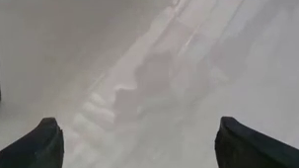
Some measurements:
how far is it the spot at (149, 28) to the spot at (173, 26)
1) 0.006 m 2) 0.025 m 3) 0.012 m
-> 2
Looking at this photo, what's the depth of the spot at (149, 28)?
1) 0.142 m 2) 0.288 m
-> 2
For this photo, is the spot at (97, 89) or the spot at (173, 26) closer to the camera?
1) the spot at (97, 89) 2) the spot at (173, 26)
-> 1
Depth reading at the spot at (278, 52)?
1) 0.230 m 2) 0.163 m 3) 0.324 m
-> 3
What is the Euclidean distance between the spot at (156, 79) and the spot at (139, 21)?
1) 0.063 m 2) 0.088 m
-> 1
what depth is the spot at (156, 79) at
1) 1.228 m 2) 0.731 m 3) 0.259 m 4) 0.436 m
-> 3
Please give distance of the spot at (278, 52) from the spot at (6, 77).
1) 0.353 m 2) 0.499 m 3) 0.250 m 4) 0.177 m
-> 3
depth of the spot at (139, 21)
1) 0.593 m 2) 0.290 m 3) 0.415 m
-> 2
